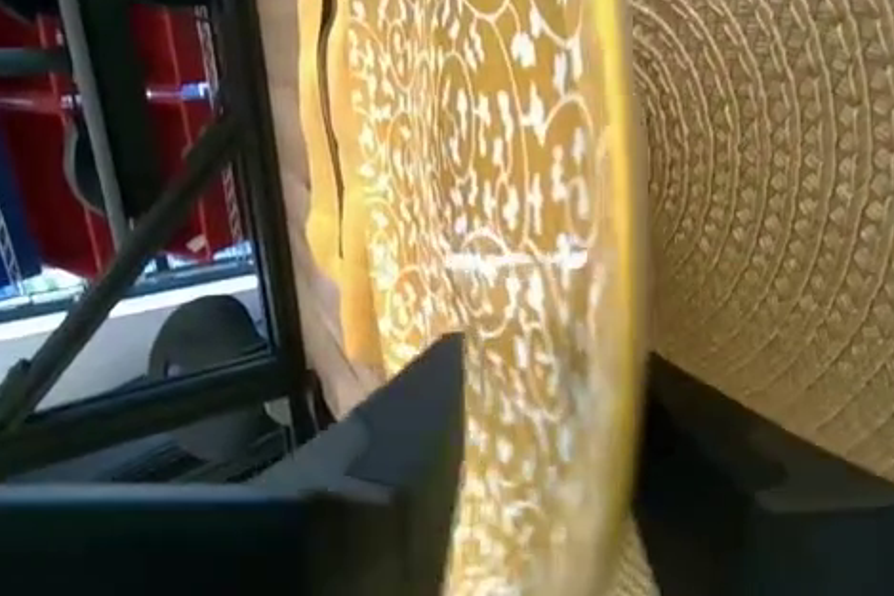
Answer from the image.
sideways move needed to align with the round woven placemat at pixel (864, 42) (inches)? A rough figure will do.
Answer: Roughly 2 inches to the right.
